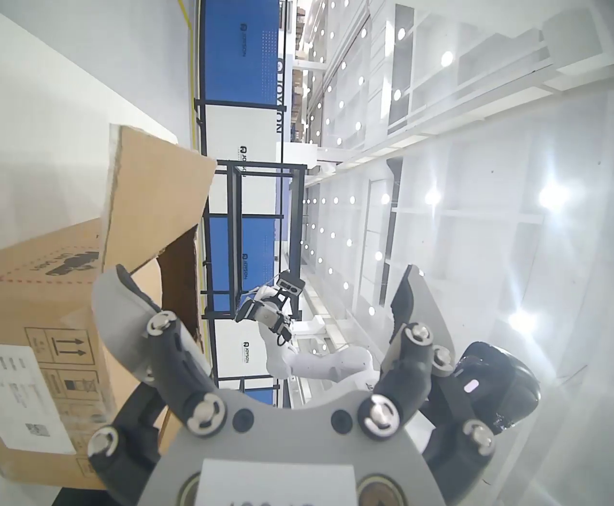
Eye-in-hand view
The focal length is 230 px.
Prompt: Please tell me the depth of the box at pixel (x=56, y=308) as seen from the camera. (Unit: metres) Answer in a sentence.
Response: The box at pixel (x=56, y=308) appears at a camera distance of 0.144 m.

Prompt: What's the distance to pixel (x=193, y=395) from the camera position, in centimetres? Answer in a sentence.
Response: The camera is separated from pixel (x=193, y=395) by 6.3 cm.

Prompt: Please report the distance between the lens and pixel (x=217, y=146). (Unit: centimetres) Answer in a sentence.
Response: From the lens, pixel (x=217, y=146) is about 286.3 cm away.

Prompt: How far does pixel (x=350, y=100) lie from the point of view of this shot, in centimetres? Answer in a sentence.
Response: In this image, the depth of pixel (x=350, y=100) is roughly 656.6 cm.

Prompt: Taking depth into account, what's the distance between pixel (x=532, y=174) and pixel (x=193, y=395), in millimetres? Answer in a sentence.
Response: The distance of pixel (x=532, y=174) from pixel (x=193, y=395) is about 4909 mm.

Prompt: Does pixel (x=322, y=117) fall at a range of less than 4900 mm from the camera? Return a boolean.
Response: False

